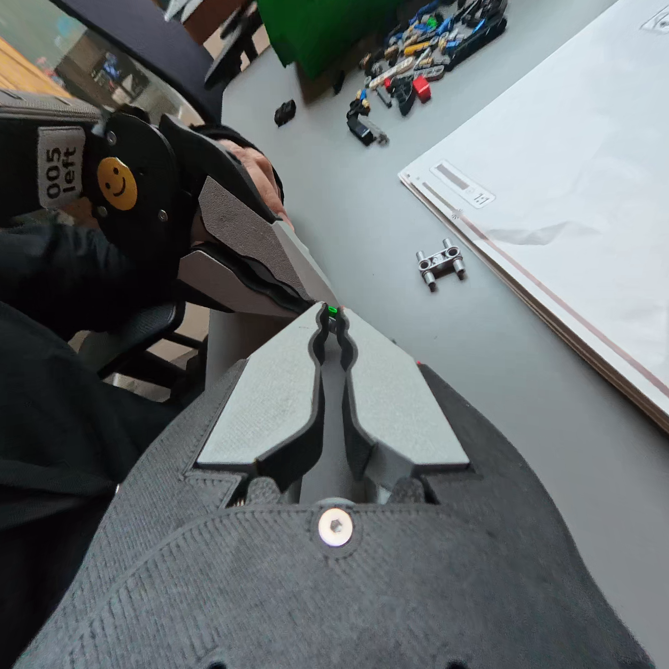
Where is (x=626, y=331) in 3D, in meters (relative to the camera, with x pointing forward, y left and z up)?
(0.104, -0.108, 0.001)

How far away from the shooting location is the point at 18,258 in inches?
11.46

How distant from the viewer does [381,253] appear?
0.19m

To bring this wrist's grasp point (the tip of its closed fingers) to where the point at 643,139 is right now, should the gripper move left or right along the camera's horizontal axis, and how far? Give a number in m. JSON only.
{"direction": "right", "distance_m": 0.144}

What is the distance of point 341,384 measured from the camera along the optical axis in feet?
0.55

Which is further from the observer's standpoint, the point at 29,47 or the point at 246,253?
the point at 29,47

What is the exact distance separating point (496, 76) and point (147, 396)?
1659 mm

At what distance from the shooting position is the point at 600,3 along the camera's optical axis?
0.562 ft

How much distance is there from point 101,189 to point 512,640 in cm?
23.1

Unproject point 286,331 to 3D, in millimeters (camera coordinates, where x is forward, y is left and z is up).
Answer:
(112, 19, 1)

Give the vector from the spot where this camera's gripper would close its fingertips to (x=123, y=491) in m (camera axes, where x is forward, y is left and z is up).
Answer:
(-0.094, 0.044, -0.047)

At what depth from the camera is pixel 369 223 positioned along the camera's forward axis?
0.668ft

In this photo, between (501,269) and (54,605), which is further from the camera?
(54,605)

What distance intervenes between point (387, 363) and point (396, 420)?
0.02 meters

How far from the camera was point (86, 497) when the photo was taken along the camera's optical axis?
0.715ft

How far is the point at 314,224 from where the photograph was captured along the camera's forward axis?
235mm

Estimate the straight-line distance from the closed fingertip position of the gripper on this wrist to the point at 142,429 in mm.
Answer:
264

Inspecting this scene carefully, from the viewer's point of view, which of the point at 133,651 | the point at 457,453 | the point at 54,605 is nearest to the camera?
the point at 133,651

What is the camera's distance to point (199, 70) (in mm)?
909

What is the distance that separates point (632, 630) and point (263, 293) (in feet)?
0.62

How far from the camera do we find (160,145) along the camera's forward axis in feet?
0.46

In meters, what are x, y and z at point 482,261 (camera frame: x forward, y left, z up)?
(0.153, -0.080, 0.040)

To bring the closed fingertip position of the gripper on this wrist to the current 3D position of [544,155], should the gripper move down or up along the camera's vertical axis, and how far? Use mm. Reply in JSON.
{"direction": "up", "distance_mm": 83}

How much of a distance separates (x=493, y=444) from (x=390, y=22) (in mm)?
384

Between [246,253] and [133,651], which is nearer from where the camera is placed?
[133,651]

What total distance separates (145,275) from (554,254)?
396mm

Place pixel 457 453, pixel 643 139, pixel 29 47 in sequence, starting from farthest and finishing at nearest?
1. pixel 29 47
2. pixel 643 139
3. pixel 457 453
